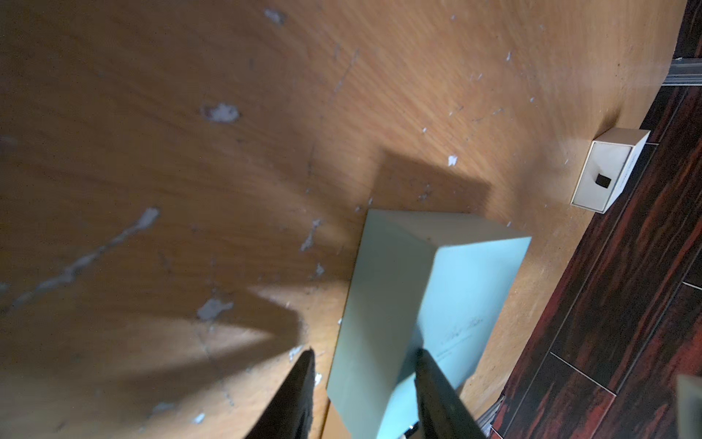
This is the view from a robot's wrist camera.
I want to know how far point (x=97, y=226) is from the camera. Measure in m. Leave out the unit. 0.05
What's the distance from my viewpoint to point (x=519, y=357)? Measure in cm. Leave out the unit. 58
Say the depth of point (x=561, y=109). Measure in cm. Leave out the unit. 20
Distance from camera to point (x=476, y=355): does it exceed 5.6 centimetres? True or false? true
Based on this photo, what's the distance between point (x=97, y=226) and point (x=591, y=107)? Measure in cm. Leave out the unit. 36
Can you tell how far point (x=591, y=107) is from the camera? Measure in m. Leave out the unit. 0.25
